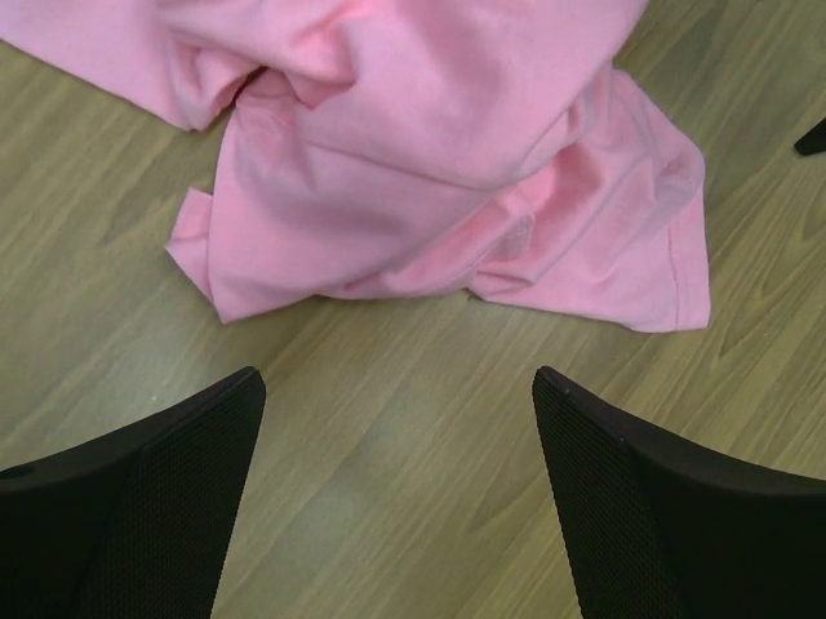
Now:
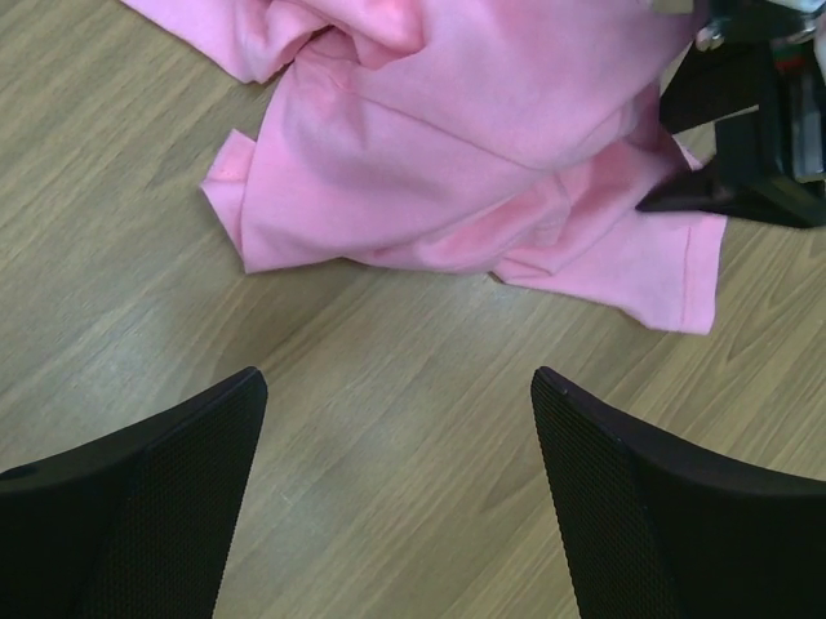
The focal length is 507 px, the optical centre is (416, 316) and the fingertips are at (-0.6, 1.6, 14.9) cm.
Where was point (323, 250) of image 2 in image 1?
[292, 292]
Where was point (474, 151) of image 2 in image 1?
[416, 180]
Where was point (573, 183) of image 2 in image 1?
[535, 191]
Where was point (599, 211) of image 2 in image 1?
[569, 214]
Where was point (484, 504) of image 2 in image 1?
[472, 524]
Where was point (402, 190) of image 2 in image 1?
[356, 225]
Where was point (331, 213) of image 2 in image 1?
[293, 255]
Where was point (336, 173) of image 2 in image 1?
[291, 216]
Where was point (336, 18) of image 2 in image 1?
[263, 61]
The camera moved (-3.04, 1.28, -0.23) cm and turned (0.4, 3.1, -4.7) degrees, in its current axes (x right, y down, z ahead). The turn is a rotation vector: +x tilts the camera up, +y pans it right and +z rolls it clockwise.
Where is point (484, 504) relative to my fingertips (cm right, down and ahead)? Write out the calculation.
Same point in image 1: (472, 524)
Lens distortion: small
Corrected for the turn = (472, 524) rotated by (-0.4, -3.1, 4.7) degrees = (427, 530)
Parallax in x = 427 - 484 = -57 px
Pixels from centre = 427 - 416 = 11 px
Depth = (focal length × move right - pixels from centre × move ahead) / parallax = (507 × (-3.04) - 11 × (-0.23)) / (-57) = (-1541.28 - (-2.53)) / (-57) = -1538.75 / (-57) = 27.0 cm
Right of the camera = (x - centre x) × depth / focal length = (484 - 416) × 27.0 / 507 = 3.6 cm
Down from the camera = (y - centre y) × depth / focal length = (504 - 316) × 27.0 / 507 = 10.0 cm
From the fingertips = (right, down, depth) - fingertips = (3.6, 10.0, 27.0) - (-0.6, 1.6, 14.9) = (4.2, 8.4, 12.1) cm
Between the fingers? no
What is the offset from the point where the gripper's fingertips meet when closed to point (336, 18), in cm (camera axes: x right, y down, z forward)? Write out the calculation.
Same point in image 1: (263, 61)
Lens distortion: small
Corrected for the turn = (263, 61) rotated by (-0.4, -3.1, 4.7) degrees = (255, 48)
Parallax in x = 255 - 336 = -81 px
Pixels from centre = 255 - 416 = -161 px
Depth = (focal length × move right - pixels from centre × move ahead) / parallax = (507 × (-3.04) - (-161) × (-0.23)) / (-81) = (-1541.28 - 37.03) / (-81) = -1578.31 / (-81) = 19.5 cm
Right of the camera = (x - centre x) × depth / focal length = (336 - 416) × 19.5 / 507 = -3.1 cm
Down from the camera = (y - centre y) × depth / focal length = (18 - 316) × 19.5 / 507 = -11.5 cm
From the fingertips = (right, down, depth) - fingertips = (-3.1, -11.5, 19.5) - (-0.6, 1.6, 14.9) = (-2.5, -13.1, 4.6) cm
Between the fingers? no
